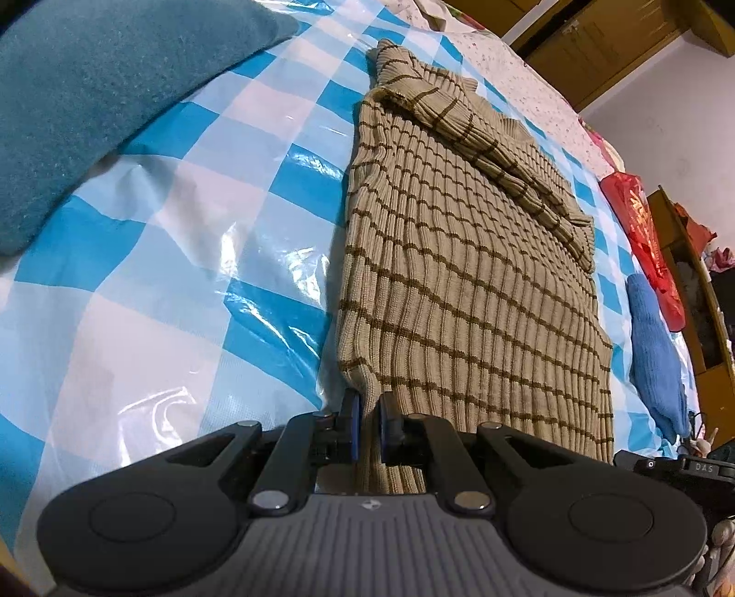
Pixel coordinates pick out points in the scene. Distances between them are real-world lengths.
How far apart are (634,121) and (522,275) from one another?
3.024 meters

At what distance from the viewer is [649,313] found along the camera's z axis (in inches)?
16.97

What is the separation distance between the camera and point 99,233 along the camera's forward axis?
118mm

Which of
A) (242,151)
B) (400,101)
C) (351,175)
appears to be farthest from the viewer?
(400,101)

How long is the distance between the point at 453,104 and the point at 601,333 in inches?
11.80

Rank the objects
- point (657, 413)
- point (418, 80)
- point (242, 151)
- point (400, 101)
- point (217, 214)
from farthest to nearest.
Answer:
1. point (657, 413)
2. point (418, 80)
3. point (400, 101)
4. point (242, 151)
5. point (217, 214)

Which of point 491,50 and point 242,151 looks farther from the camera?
point 491,50

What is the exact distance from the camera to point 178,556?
0.039 metres

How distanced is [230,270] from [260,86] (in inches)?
6.75

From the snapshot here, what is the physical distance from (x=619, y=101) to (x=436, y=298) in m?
3.389

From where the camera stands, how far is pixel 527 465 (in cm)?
7.0

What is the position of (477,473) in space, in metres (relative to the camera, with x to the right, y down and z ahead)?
(0.024, 0.035, 0.070)

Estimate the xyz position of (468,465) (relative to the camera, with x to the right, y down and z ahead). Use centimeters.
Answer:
(2.3, 3.5, 7.4)

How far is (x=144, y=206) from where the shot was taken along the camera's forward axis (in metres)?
0.146

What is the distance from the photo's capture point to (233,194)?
0.170 m

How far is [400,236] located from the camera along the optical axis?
20.6cm

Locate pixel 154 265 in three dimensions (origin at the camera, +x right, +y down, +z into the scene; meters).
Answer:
(-0.097, -0.024, 0.130)

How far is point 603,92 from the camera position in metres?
2.026

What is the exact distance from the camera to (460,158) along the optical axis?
30.6 centimetres

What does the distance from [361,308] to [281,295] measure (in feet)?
0.131

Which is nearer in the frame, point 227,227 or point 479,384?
point 227,227

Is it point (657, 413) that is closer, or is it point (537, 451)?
point (537, 451)
